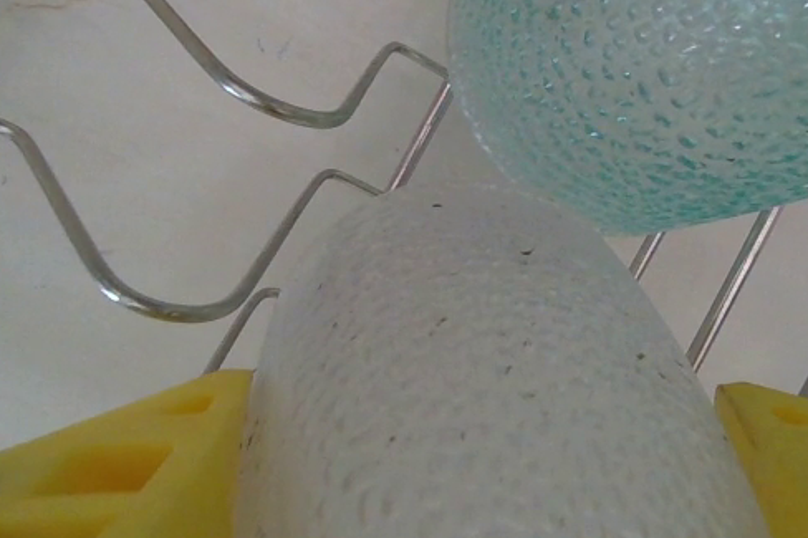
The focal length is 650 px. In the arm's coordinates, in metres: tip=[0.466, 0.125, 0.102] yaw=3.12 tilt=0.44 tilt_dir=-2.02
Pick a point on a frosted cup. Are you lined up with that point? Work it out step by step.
Frosted cup: pixel (492, 394)
Spot straight below the gripper: (436, 283)
Error right in the picture ≈ -0.006 m (measured parallel to the ground, though from here the point appears right of the landing spot)
Error up in the picture ≈ 0.015 m (measured parallel to the ground, though from here the point appears below the landing spot)
Picture right, in the arm's axes = (cos(yaw), sin(yaw)) = (cos(3.12), sin(3.12)) = (-1.000, 0.022)
Picture up, in the arm's axes = (-sin(yaw), cos(yaw)) = (-0.022, -1.000)
Move = error right × picture right + error up × picture up = -0.006 × (-1.000, 0.022) + 0.015 × (-0.022, -1.000) = (0.006, -0.015) m
Target = tip + move = (0.466, 0.125) + (0.006, -0.015) = (0.472, 0.110) m
Distance to move = √(0.006² + (-0.015)²) = 0.016 m
Lined up (within 0.02 m)? 0.016 < 0.02, so yes
